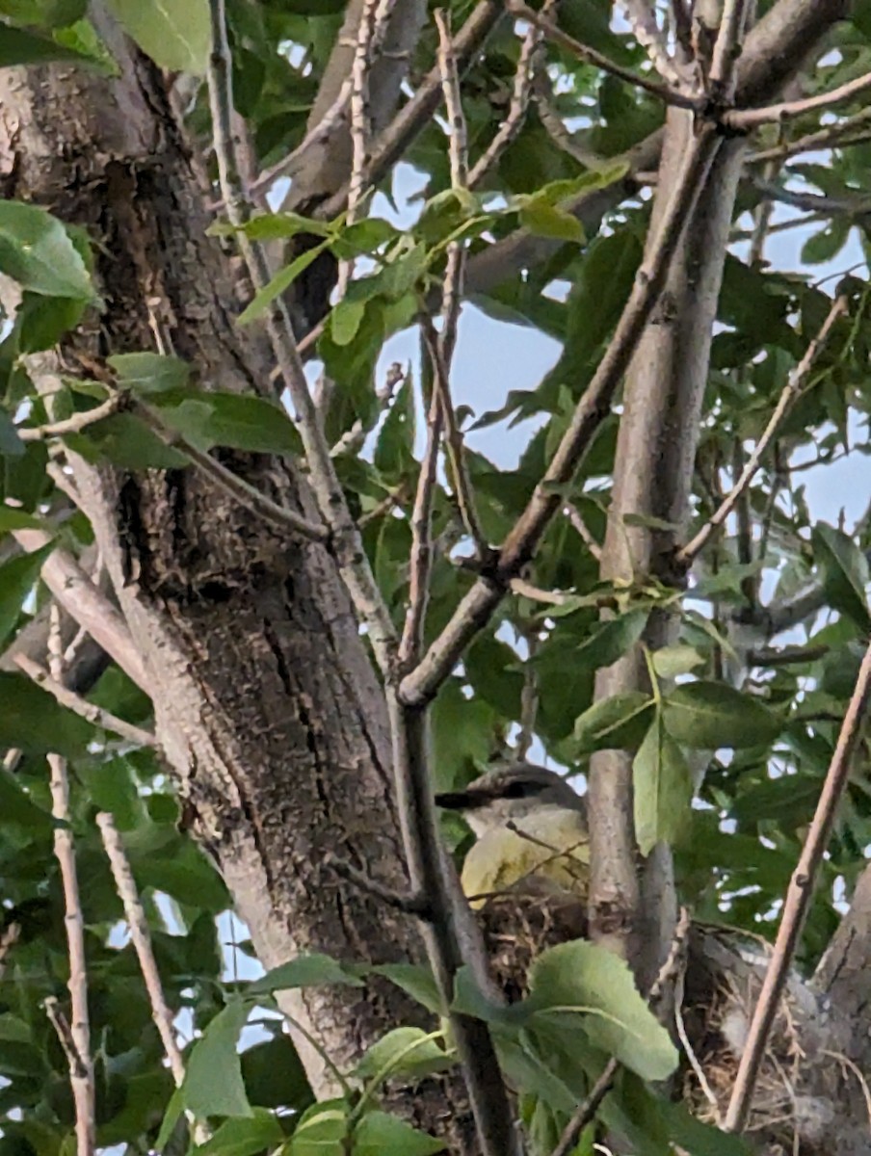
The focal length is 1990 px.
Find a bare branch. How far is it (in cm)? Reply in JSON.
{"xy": [570, 439], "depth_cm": 62.5}
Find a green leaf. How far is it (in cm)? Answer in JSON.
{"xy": [598, 1007], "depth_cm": 62.1}
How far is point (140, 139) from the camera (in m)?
0.830
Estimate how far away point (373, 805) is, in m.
0.793
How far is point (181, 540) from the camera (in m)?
0.804
